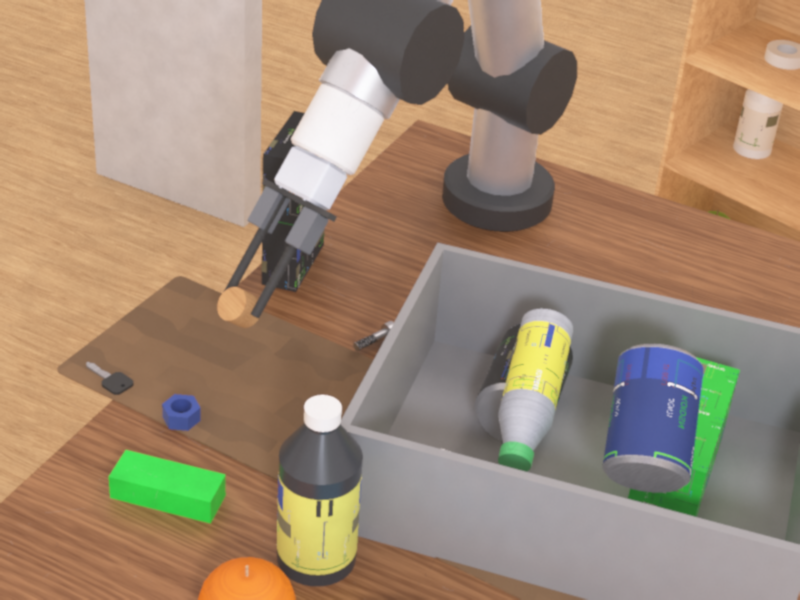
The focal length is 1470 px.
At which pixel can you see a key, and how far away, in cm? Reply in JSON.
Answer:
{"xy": [112, 380], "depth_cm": 145.7}

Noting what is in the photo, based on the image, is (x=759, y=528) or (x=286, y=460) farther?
(x=759, y=528)

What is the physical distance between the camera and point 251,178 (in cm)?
317.8

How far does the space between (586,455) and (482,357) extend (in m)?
0.170

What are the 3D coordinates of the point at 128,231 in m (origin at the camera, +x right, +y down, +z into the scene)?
(-0.587, -0.148, 3.188)

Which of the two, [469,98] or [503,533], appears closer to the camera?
[503,533]

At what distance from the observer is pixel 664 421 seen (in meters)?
1.226

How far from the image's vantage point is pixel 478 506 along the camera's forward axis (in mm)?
1250

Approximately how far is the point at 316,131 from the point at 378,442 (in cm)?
32.7

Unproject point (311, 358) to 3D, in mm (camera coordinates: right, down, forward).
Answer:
(-91, 60, 1510)

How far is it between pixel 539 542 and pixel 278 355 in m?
0.384

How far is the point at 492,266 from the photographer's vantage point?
146.7 cm

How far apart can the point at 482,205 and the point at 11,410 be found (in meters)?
1.329

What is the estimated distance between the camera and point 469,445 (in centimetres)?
141.8

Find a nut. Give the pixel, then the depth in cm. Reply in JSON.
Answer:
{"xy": [181, 406], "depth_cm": 142.7}

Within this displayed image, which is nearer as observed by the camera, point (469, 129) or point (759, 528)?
point (759, 528)

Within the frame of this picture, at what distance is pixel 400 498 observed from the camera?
1.274 metres

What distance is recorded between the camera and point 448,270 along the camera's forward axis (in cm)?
148.6

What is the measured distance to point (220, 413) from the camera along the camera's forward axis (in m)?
1.434
